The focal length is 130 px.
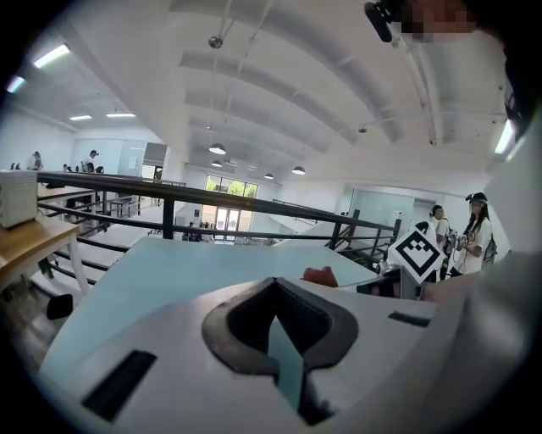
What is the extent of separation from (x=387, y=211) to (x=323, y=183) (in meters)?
3.06

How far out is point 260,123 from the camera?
3896 millimetres

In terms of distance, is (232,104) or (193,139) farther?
(193,139)

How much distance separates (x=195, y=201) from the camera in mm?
650

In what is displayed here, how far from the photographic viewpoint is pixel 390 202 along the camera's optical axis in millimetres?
4260

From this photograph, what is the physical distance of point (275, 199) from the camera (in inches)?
297.21

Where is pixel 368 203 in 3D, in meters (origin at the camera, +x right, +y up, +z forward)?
(4.382, 0.557, 5.016)

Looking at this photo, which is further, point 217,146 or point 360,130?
point 217,146

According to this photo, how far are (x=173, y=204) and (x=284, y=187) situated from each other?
7.13 metres

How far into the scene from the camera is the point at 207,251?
1.777 feet

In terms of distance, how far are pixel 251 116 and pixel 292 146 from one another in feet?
7.21

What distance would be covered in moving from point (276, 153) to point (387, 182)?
487.4cm

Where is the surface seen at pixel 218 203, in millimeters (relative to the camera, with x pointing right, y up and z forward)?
(-309, 71, 706)

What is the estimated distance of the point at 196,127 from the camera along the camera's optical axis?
418.7 centimetres

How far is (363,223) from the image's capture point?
4.926 ft

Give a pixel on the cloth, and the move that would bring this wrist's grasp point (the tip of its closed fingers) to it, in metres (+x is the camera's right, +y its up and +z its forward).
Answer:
(322, 275), offset (0.070, -0.040, 0.072)

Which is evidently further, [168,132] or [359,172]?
[359,172]

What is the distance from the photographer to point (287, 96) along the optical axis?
2611 millimetres
